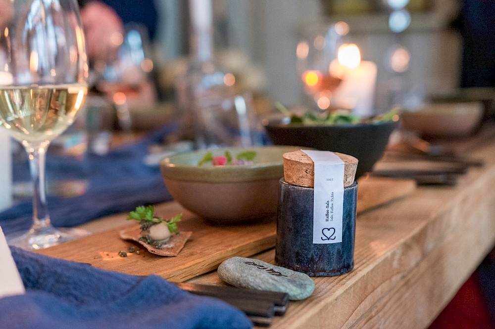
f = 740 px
The camera is separated from the green glazed bowl at [227, 184] by 29.4 in.
Measured point to point, the engraved stone at [265, 277] and the dark blue glazed jar at [302, 233] are 2.4 in apart.
From where the picture was taken, the engraved stone at [265, 277] is about 24.3 in away.
How much farther the wine glass at [321, 61] is than the dark blue glazed jar at [302, 233] from the camera: 27.9 in.
